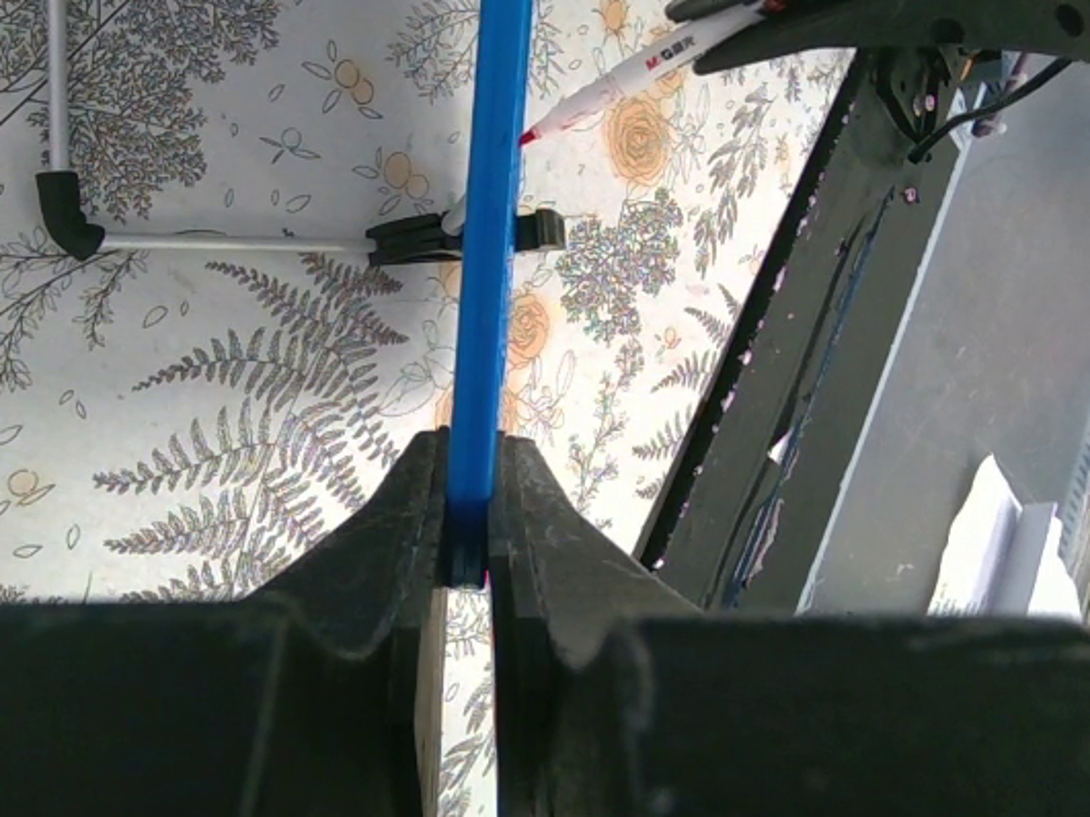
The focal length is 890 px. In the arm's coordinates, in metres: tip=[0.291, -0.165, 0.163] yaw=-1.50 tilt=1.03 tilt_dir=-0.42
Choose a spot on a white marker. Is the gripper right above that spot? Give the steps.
White marker: pixel (709, 29)
Where the gripper would land: (177, 401)
Error right in the image: about 0.114 m
Error up in the image: about 0.107 m
Image right, in the arm's axes = (cos(yaw), sin(yaw)) = (cos(-1.50), sin(-1.50)) = (0.071, -0.997)
Image up, in the arm's axes = (-sin(yaw), cos(yaw)) = (0.997, 0.071)
Move = error right * image right + error up * image up = 0.114 * (0.071, -0.997) + 0.107 * (0.997, 0.071) = (0.115, -0.106) m
Target = tip + move = (0.291, -0.165) + (0.115, -0.106) = (0.406, -0.271) m
Length of the move = sqrt(0.115^2 + (-0.106)^2) = 0.156 m
Lined up (within 0.02 m)? 0.156 >= 0.02, so no
